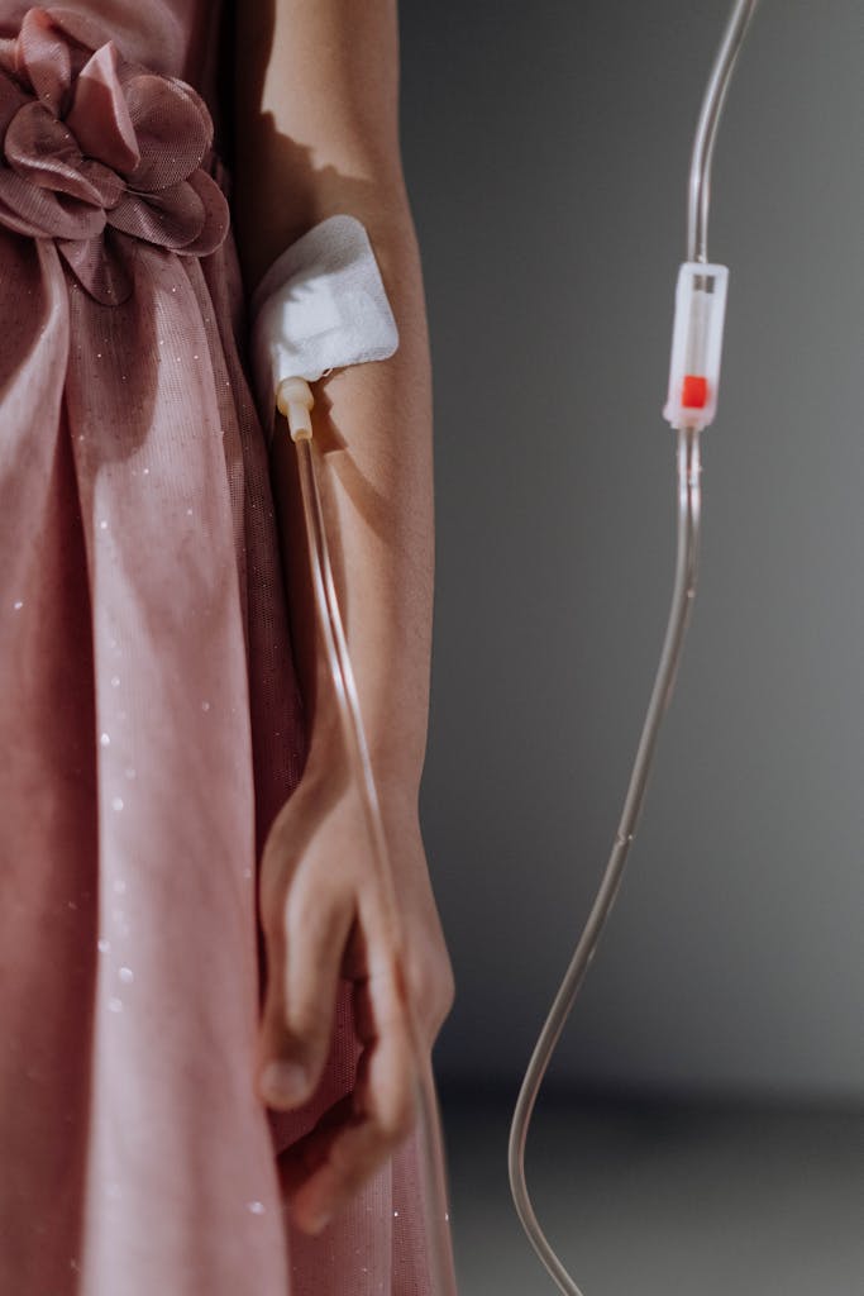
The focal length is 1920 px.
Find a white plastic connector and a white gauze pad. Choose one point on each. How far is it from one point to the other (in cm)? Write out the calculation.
White plastic connector: pixel (696, 344), depth ≈ 52.8 cm
White gauze pad: pixel (319, 310), depth ≈ 55.9 cm
Gap in the image plane ≈ 10.6 cm
Depth gap = 55.9 - 52.8 = 3.1 cm
Total distance = sqrt(gap in the image plane^2 + depth gap^2) = sqrt(10.6^2 + 3.1^2) = 11.0 cm
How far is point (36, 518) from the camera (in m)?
0.494
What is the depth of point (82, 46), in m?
0.534
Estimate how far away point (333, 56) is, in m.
0.586
